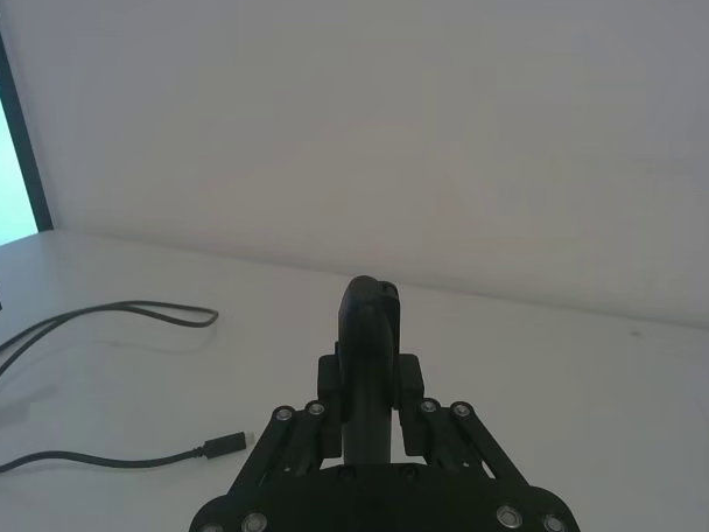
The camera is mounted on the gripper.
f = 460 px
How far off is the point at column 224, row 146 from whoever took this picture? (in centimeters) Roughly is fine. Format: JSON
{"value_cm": 67}
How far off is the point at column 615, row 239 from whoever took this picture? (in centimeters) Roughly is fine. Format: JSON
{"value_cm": 55}
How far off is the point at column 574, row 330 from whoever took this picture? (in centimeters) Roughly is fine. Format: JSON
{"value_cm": 54}
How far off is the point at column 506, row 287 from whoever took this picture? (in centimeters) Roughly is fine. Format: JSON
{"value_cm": 62}
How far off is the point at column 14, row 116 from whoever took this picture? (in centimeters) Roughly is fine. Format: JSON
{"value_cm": 77}
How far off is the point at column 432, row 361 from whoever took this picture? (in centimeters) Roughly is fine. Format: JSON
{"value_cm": 50}
